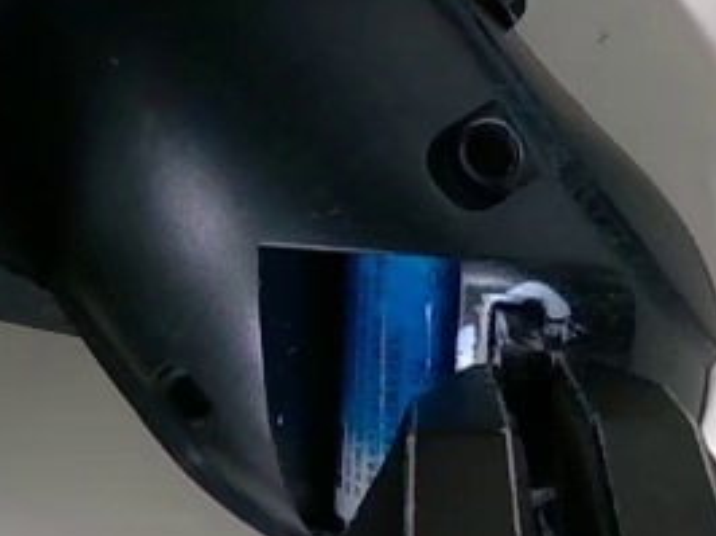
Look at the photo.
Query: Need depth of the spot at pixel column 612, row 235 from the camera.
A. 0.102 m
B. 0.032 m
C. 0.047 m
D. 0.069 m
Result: A
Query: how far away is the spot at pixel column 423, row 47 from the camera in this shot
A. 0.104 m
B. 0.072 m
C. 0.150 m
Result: A
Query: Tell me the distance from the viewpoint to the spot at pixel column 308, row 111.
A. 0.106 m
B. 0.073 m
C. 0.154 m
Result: A
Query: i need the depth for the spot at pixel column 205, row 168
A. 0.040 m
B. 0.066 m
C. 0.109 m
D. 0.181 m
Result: C
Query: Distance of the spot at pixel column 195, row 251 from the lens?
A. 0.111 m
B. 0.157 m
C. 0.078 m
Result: A
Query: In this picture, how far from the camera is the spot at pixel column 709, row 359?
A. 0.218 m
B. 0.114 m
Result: B
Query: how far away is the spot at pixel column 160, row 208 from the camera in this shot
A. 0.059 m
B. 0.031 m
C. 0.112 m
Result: C
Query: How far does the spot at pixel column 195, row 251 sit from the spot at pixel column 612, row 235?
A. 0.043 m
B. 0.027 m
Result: A
